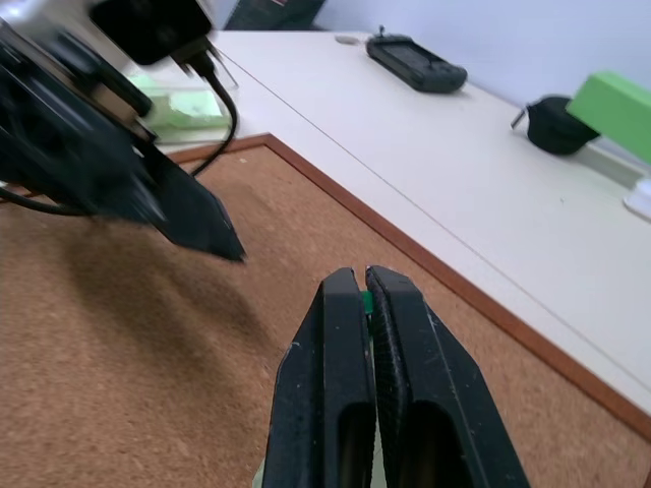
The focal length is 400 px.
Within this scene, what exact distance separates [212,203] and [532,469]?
7.56 inches

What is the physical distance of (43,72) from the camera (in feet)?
0.434

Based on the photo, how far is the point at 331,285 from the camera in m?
0.084

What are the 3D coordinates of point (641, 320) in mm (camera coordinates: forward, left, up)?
(298, -241, -57)

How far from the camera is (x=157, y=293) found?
0.744ft

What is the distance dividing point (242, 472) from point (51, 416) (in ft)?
0.277

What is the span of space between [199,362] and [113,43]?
0.484 ft

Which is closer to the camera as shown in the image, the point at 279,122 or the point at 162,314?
the point at 162,314

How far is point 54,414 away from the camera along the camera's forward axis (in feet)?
0.554

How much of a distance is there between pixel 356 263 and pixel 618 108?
0.398m

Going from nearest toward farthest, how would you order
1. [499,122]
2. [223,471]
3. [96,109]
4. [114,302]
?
[96,109]
[223,471]
[114,302]
[499,122]

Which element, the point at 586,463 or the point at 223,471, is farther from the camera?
the point at 586,463

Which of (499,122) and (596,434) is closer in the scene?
(596,434)

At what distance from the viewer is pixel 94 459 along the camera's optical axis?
15.9 cm

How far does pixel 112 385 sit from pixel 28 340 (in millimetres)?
50

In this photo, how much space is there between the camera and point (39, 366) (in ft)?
0.599

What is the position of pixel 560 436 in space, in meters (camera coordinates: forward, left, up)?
(0.203, -0.123, -0.098)

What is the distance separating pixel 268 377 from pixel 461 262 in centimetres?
18.7

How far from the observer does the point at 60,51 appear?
14.4cm

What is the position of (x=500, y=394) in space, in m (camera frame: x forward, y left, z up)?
(0.215, -0.098, -0.081)

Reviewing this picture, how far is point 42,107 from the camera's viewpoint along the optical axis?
12.8 cm

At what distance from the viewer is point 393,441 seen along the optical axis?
62 mm

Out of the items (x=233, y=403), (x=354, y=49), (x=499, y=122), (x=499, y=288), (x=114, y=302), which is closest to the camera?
(x=233, y=403)
